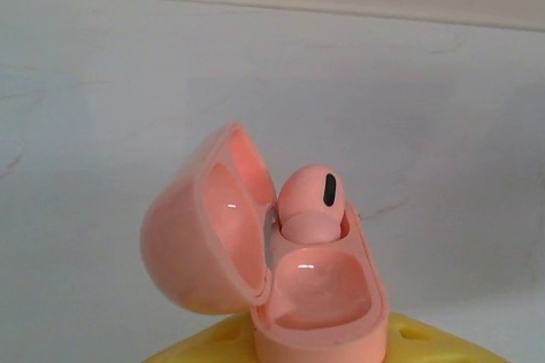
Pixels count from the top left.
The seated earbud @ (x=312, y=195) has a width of 1.4 cm.
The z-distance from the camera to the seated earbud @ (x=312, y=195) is 9.5 cm.
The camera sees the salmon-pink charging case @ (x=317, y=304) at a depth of 7.9 cm.
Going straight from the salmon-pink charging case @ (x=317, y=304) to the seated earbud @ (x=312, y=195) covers 2.4 cm.
